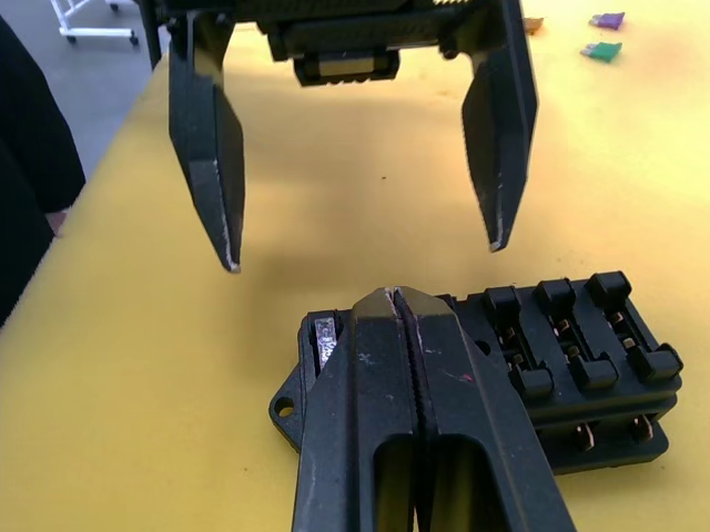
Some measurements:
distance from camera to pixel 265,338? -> 133 mm.
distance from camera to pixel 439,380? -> 64 mm.
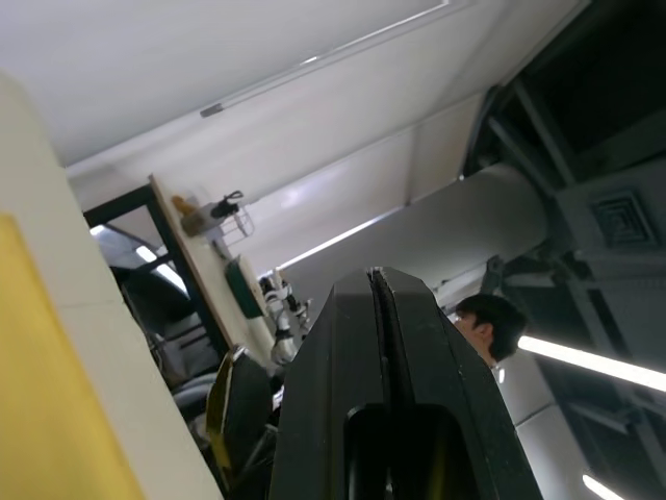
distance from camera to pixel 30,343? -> 360 mm.
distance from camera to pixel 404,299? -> 76 mm.
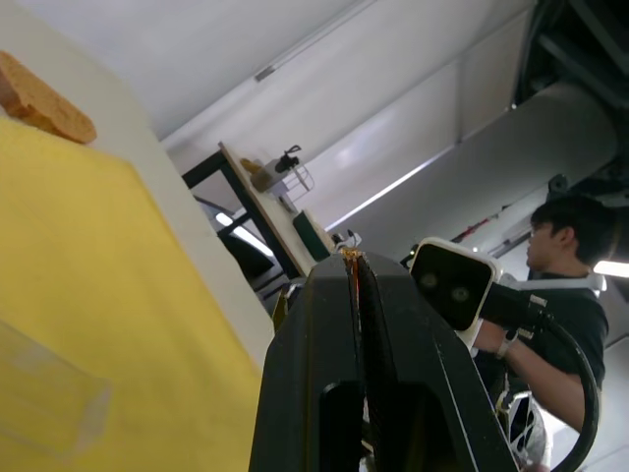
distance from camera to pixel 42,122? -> 384 mm.
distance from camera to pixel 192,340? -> 387 mm.
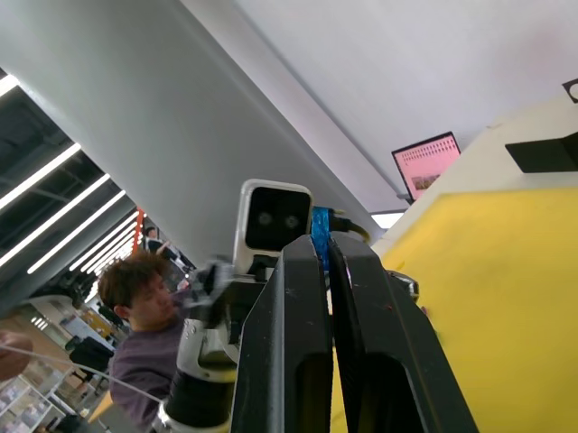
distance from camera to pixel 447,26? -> 816 mm.
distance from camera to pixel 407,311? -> 67 mm.
